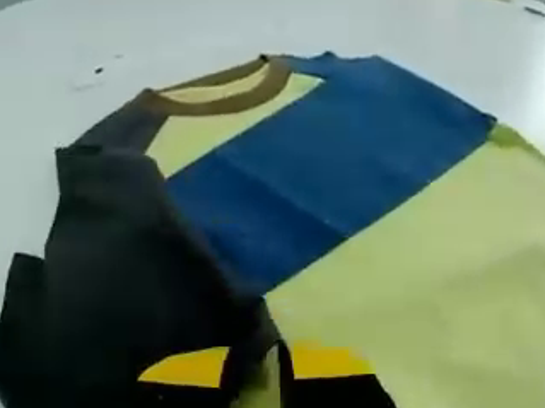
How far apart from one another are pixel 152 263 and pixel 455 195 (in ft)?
0.597

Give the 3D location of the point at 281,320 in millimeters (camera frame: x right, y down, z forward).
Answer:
(4, 50, 150)

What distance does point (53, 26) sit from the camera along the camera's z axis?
42.7 centimetres

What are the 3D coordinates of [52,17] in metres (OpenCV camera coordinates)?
(-0.364, -0.307, 0.461)

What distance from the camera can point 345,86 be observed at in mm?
293

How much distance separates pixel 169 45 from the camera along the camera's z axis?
0.353 meters

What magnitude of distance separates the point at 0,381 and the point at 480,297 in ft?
0.739

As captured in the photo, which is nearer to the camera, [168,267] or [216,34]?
[168,267]

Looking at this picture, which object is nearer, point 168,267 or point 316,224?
point 168,267

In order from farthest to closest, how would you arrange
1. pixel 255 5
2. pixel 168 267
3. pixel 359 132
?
pixel 255 5 → pixel 359 132 → pixel 168 267

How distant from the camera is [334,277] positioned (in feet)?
0.547

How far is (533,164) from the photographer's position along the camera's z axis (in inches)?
9.58

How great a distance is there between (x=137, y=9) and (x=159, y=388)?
0.541 m

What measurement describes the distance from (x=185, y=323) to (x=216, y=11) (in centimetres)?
44.5

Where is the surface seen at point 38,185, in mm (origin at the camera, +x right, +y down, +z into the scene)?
(-151, -10, 199)

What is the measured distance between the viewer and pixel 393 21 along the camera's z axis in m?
0.467

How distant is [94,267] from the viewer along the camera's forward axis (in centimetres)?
14.6

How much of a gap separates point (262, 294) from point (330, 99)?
7.03 inches

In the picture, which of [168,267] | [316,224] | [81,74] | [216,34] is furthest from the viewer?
[216,34]

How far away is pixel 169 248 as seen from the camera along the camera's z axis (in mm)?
159

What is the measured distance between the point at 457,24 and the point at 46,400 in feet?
2.251

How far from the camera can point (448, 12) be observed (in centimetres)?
56.5

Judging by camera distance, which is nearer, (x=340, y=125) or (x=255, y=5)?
(x=340, y=125)
